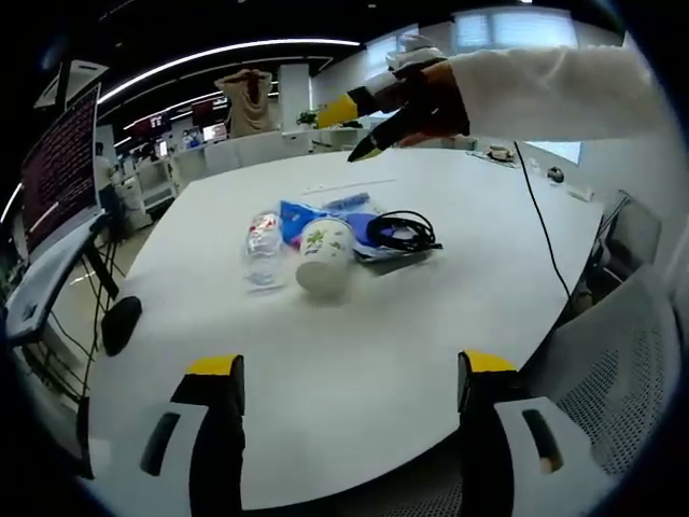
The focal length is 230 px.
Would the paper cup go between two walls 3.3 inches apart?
yes

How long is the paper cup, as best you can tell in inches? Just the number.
3.9

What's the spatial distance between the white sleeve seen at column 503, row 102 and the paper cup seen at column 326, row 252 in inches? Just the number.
9.8

